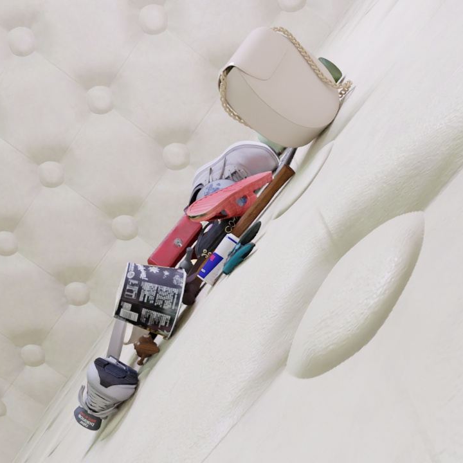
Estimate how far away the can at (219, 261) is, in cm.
102.9
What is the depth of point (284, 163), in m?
1.179
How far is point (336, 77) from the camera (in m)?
1.282
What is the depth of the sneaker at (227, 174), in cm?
132.7
